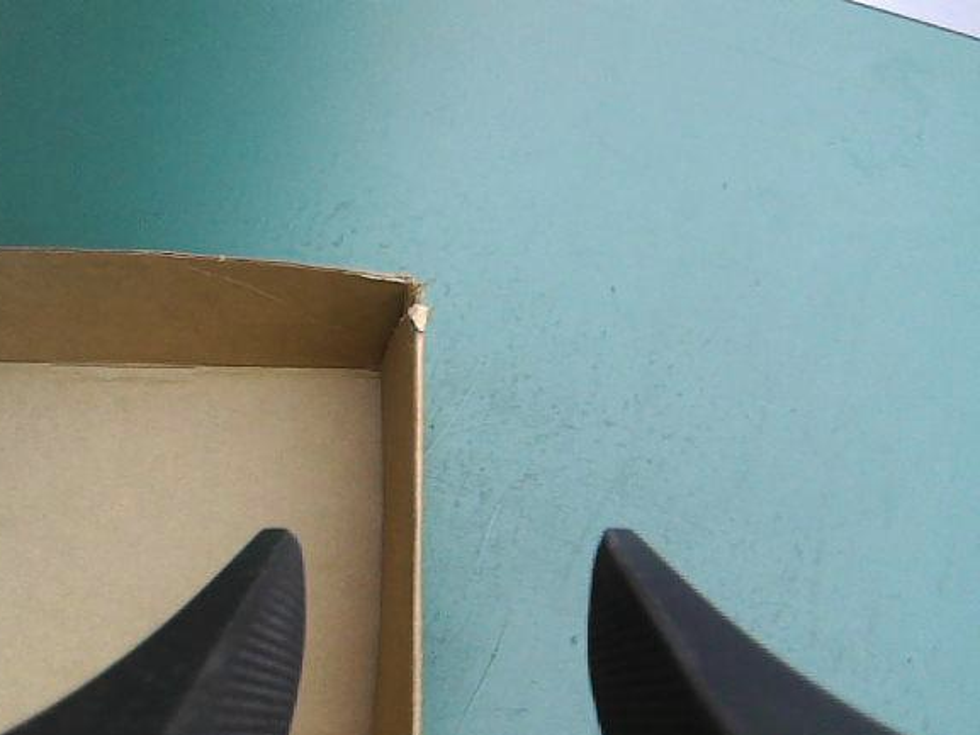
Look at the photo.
Is the target, the box at column 109, row 415, left or right of where the fingers are?
Left.
If we only count the gripper's forward direction, how far is the box at column 109, row 415 from the fingertips?
22.5 cm.
